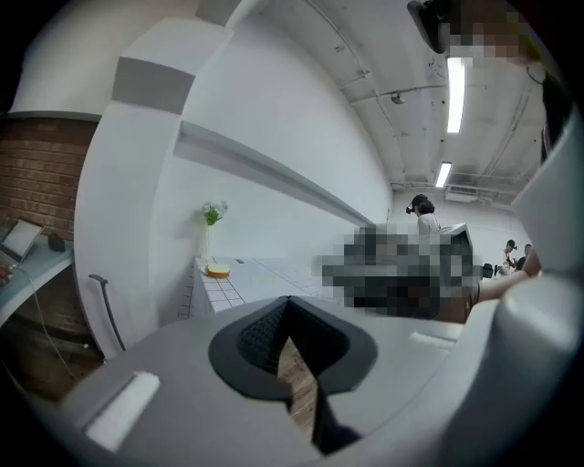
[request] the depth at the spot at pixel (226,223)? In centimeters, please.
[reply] 87.4 cm
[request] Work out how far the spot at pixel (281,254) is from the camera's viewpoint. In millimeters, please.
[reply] 1222 mm
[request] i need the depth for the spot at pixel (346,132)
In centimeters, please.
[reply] 167.1 cm
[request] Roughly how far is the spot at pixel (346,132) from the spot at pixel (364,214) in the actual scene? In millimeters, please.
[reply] 1343 mm
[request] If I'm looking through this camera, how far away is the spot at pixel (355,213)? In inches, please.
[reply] 81.7 in
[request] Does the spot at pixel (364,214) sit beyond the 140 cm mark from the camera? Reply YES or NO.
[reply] YES
